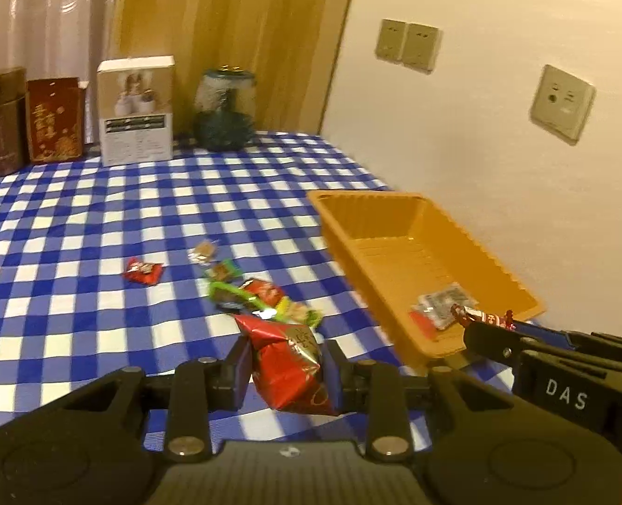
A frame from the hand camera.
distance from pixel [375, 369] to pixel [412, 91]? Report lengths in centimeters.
approx. 63.7 cm
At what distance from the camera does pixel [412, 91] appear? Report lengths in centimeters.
approx. 60.1 cm
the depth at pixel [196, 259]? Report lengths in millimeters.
approx. 396 mm
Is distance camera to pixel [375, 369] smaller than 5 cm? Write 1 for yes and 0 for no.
0
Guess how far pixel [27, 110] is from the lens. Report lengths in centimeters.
approx. 43.0 cm
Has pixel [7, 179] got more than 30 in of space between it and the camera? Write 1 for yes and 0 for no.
0
